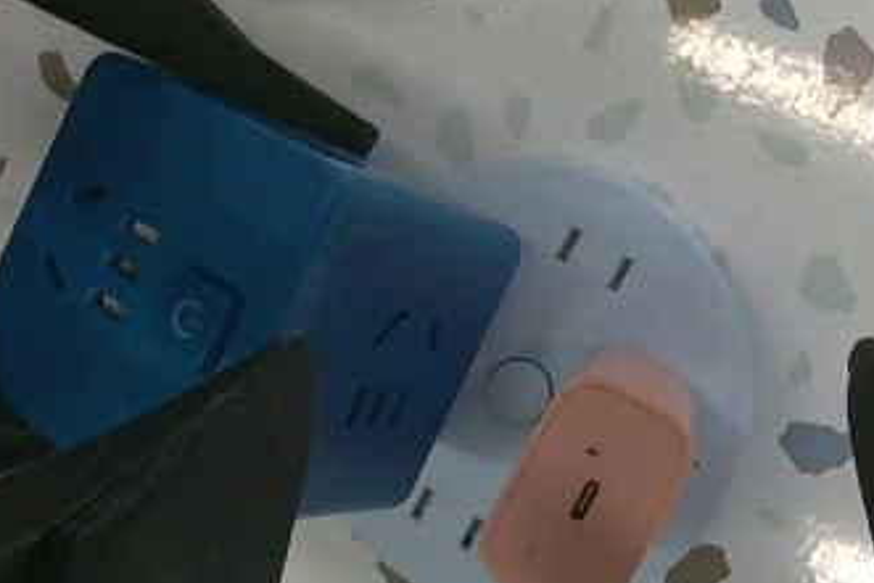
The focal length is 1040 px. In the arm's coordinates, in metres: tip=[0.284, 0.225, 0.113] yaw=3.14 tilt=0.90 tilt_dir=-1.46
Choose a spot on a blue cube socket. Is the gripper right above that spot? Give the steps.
Blue cube socket: pixel (188, 236)
Spot straight below the gripper: (632, 323)
Offset right in the picture ~ -0.058 m
Offset up in the picture ~ 0.018 m
Picture right, in the arm's axes = (cos(yaw), sin(yaw)) = (cos(3.14), sin(3.14)) = (-1.000, 0.002)
Picture up, in the arm's axes = (-sin(yaw), cos(yaw)) = (-0.002, -1.000)
Move = offset right * picture right + offset up * picture up = -0.058 * (-1.000, 0.002) + 0.018 * (-0.002, -1.000) = (0.058, -0.018) m
New position = tip + move = (0.284, 0.225) + (0.058, -0.018) = (0.342, 0.207) m
Length of the move = sqrt(0.058**2 + (-0.018)**2) = 0.061 m
Lined up (within 0.02 m)? 0.061 >= 0.02, so no
